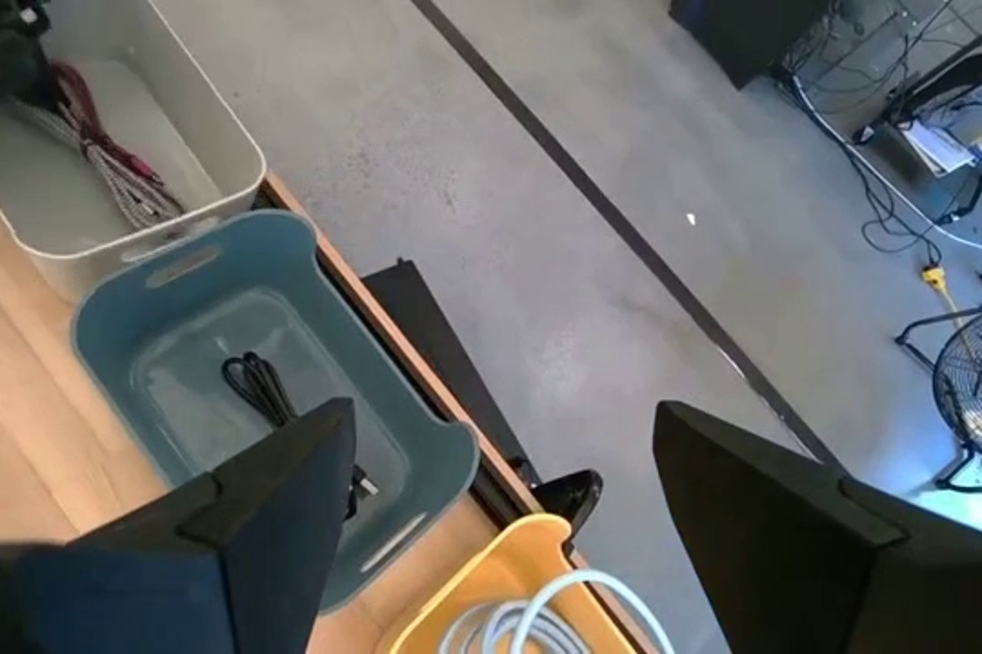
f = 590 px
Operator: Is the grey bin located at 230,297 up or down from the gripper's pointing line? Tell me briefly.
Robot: Shift down.
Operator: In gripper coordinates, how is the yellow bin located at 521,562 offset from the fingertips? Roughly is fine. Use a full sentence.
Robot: The move is 31 millimetres right, 223 millimetres down and 208 millimetres forward.
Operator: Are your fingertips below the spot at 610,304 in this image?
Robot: Yes.
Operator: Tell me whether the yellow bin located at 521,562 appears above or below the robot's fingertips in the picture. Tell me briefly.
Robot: In the picture, the yellow bin located at 521,562 is below the robot's fingertips.
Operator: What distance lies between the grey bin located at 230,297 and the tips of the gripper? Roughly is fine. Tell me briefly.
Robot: Something like 323 millimetres.
